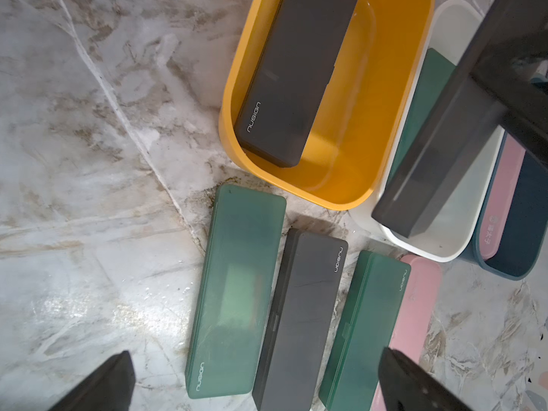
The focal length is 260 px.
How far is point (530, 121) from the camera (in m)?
0.11
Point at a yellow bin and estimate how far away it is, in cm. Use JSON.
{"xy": [350, 146], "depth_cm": 28.0}
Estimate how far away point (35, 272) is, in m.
0.21
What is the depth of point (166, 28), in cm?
22.0
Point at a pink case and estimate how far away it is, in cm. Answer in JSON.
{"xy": [423, 283], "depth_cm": 35.4}
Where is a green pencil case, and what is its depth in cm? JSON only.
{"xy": [241, 254], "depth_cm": 24.6}
